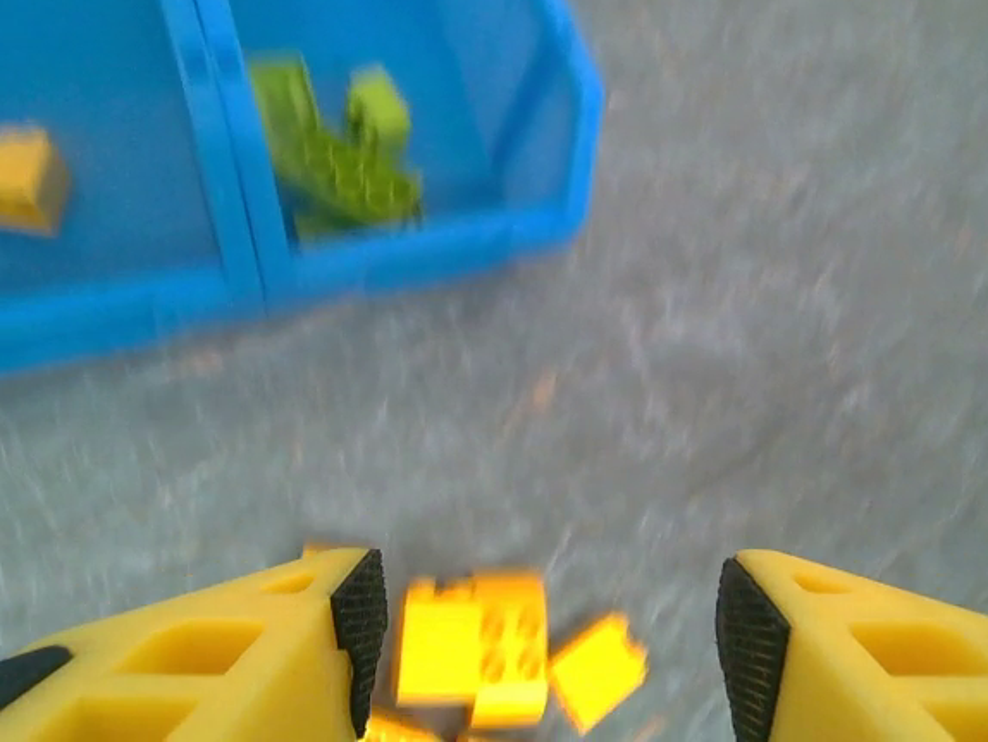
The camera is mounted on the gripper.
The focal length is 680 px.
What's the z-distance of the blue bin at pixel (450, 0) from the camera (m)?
roughly 0.397 meters
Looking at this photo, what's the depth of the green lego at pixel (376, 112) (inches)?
roughly 13.4 inches
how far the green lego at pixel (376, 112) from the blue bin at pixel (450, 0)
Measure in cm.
roughly 10.6 centimeters
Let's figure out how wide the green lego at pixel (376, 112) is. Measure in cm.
roughly 3.2 centimeters
